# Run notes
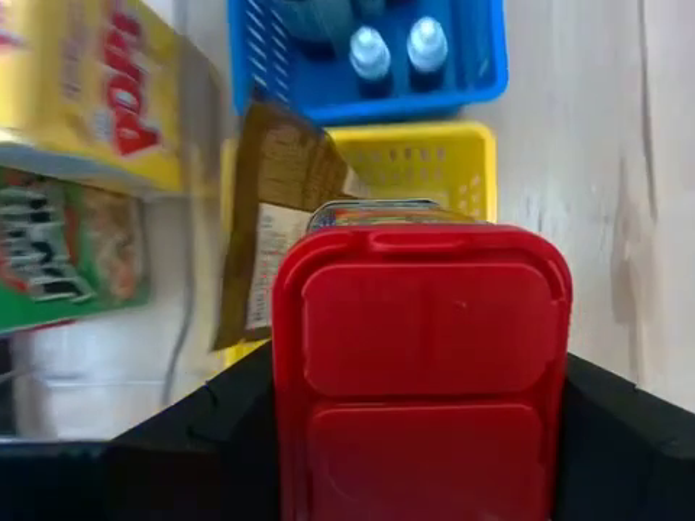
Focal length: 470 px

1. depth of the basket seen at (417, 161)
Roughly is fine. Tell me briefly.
Around 8 inches.
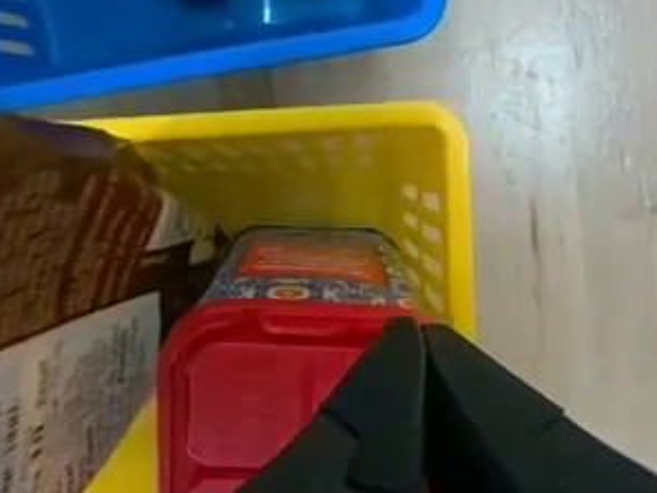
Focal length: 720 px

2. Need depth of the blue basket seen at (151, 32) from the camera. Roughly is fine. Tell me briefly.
Around 7 inches.
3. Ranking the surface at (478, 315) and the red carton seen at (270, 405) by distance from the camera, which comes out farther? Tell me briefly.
Probably the surface at (478, 315).
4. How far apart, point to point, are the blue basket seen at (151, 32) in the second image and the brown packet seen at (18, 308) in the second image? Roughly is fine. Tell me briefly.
Around 4 inches.
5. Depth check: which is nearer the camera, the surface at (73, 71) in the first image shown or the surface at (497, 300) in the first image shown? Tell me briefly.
The surface at (497, 300) in the first image shown is the nearer one.
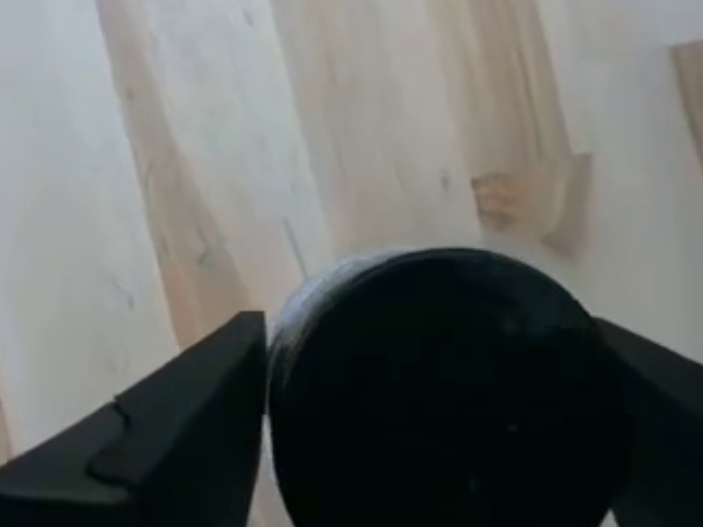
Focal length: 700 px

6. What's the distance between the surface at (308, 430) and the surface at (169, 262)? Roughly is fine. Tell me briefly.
They're about 4 inches apart.
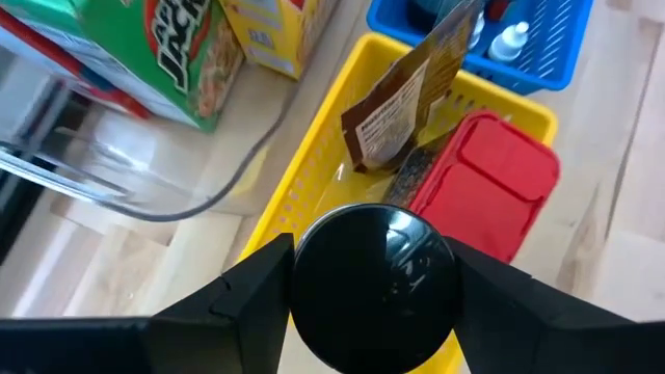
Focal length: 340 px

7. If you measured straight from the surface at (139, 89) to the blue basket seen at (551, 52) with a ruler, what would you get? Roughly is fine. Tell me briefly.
About 9 inches, straight-line.
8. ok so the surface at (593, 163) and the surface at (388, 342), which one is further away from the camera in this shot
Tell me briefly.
That would be the surface at (593, 163).
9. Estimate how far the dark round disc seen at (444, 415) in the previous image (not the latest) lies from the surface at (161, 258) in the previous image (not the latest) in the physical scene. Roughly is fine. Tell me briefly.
Straight line: 5 inches.
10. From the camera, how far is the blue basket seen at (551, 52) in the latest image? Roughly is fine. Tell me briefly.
Roughly 8 inches.
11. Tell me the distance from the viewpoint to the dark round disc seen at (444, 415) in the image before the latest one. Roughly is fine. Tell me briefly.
The depth is 3 inches.
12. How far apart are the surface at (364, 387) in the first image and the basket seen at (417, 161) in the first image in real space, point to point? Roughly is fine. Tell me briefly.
6 inches
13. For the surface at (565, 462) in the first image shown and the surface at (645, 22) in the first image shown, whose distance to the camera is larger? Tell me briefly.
It's the surface at (645, 22) in the first image shown.
